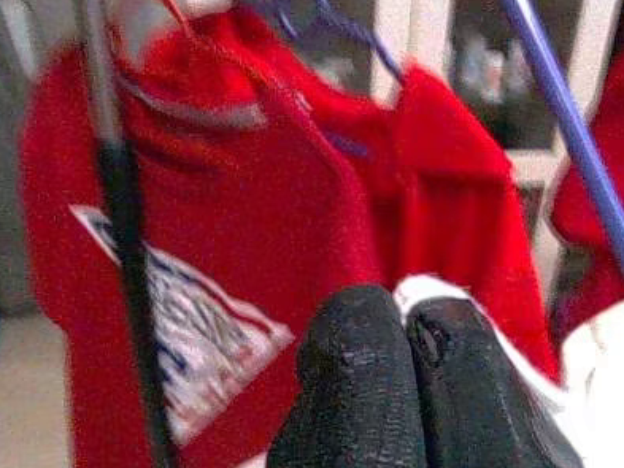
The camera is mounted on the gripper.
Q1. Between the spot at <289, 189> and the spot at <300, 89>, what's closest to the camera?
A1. spot at <289, 189>

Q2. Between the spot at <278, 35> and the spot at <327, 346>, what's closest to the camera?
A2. spot at <327, 346>

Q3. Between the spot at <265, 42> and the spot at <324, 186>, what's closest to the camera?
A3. spot at <324, 186>

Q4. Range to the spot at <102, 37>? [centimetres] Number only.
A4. 44.2

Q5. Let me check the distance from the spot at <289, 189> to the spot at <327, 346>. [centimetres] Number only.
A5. 34.2

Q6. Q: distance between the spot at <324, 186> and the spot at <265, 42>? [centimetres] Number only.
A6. 16.7

